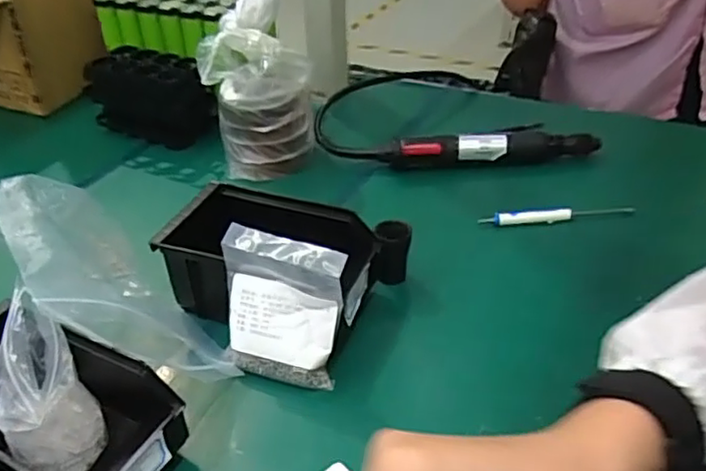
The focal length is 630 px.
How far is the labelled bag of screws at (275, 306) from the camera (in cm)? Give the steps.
Edge pixels: (283, 237), (283, 383)
True size ~ 11.2 cm
Apparent size = 383 - 237 = 146 px
Distance = focal length * true size / apparent size = 630 * 11.2 / 146 = 48.3 cm
